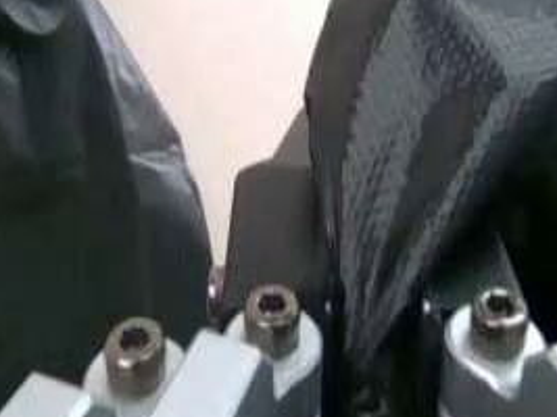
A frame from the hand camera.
**Question:** I need to know if the point at (259,142) is closer than 40 centimetres to the camera. (Y/N)
**Answer:** N

**Question:** I need to know if the point at (384,290) is closer than 6 centimetres to the camera. (Y/N)
**Answer:** N

**Question:** I need to know if the point at (13,274) is closer than 80 centimetres to the camera. (Y/N)
**Answer:** Y

